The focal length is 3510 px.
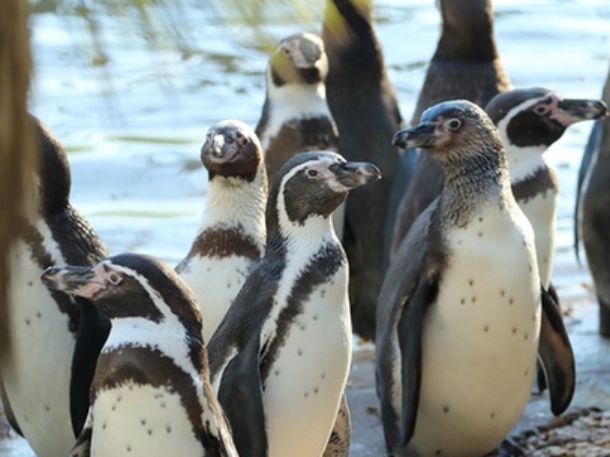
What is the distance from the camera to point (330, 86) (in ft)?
52.6

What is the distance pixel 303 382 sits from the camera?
9.60 metres

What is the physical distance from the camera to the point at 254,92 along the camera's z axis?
24.6m

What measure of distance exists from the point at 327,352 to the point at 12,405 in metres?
1.45

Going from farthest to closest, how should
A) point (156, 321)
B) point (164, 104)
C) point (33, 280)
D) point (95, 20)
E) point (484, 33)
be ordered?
point (164, 104) → point (484, 33) → point (33, 280) → point (156, 321) → point (95, 20)

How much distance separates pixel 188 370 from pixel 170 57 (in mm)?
4338

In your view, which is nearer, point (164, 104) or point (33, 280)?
point (33, 280)

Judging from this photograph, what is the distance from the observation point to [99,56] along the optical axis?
3956 mm

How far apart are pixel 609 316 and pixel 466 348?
14.6 feet

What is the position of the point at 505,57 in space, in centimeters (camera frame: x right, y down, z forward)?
(152, -130, 2659)

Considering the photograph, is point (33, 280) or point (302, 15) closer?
point (302, 15)

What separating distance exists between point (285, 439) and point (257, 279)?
0.49 meters

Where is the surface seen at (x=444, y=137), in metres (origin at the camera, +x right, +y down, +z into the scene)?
(0.44, -0.29, 11.00)

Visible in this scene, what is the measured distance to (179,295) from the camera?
8.46m

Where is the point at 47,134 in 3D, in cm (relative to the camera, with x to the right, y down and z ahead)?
(-77, -28, 1048)

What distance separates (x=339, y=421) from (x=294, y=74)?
3.85 metres

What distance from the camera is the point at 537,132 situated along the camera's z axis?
42.1 ft

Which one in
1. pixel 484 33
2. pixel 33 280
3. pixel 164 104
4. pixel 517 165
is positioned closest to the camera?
pixel 33 280

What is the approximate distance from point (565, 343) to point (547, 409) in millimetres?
1545

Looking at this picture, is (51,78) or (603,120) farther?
(51,78)

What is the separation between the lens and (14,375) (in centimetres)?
448

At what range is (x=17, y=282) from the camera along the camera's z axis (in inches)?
411

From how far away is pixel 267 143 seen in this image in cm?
1424
